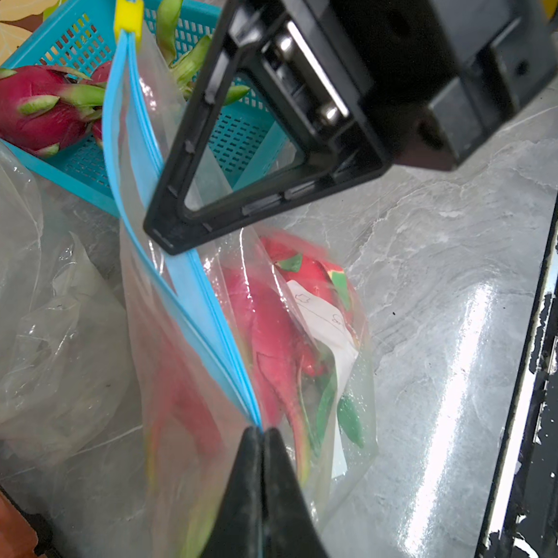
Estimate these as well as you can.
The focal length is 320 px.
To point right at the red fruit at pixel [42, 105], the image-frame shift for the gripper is up.
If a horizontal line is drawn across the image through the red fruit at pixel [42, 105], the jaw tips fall below it.
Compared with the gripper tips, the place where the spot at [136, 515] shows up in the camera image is lower.
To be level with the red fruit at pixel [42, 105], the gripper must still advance 294 millimetres.
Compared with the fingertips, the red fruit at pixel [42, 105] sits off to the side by 218 millimetres left.
